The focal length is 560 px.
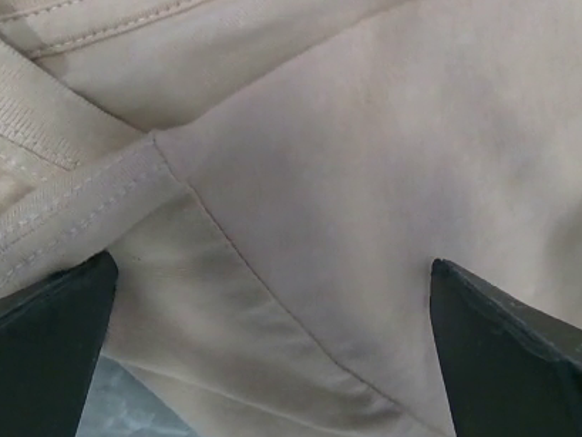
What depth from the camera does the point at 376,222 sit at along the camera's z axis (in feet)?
0.49

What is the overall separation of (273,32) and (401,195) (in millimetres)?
54

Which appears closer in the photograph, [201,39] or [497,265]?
[201,39]

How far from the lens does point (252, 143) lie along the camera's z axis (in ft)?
0.45

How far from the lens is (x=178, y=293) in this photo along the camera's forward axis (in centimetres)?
14.8

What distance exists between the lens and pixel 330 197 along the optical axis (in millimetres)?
145

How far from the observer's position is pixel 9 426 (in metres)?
0.10

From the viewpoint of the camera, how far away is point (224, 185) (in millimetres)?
137

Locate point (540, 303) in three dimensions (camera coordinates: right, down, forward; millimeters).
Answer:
(76, 26, 170)

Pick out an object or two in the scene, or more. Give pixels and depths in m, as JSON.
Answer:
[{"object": "tan shirt", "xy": [477, 114], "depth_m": 0.145}]

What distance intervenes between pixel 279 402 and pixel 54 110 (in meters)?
0.10

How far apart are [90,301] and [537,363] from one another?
3.89 inches

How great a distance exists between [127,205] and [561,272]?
0.418 feet

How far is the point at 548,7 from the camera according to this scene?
138 millimetres

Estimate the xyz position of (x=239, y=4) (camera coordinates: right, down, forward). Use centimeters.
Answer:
(-1.2, -5.0, 12.9)

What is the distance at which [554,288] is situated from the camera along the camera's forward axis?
17.0cm

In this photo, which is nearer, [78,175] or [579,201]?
[78,175]

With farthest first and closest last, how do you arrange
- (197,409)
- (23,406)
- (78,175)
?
(197,409), (78,175), (23,406)
